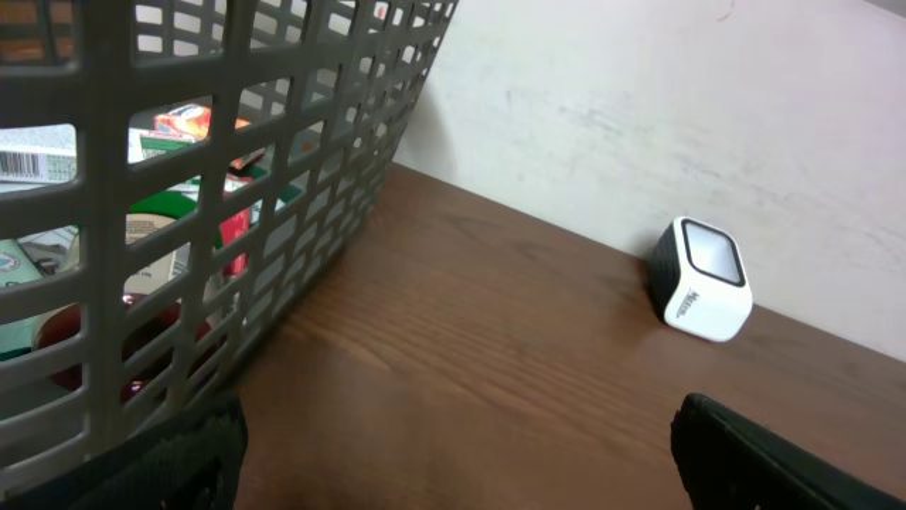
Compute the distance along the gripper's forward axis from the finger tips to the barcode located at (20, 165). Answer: 20.2 cm
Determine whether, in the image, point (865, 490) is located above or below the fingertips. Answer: Below
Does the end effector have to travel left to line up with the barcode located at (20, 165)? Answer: Yep
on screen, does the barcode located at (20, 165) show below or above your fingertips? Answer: Above
